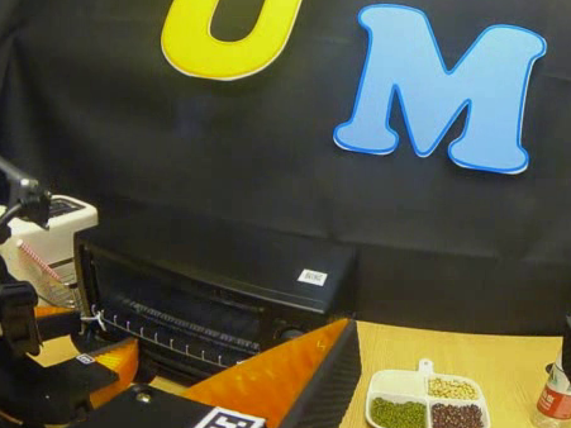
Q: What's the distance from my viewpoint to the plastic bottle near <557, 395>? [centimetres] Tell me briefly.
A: Depth: 34.3 centimeters.
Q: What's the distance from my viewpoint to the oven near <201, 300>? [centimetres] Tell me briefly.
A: Depth: 43.9 centimeters.
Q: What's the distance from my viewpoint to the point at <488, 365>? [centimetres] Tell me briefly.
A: Depth: 54.6 centimeters.
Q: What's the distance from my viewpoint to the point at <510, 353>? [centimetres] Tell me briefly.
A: Depth: 56.9 centimeters.
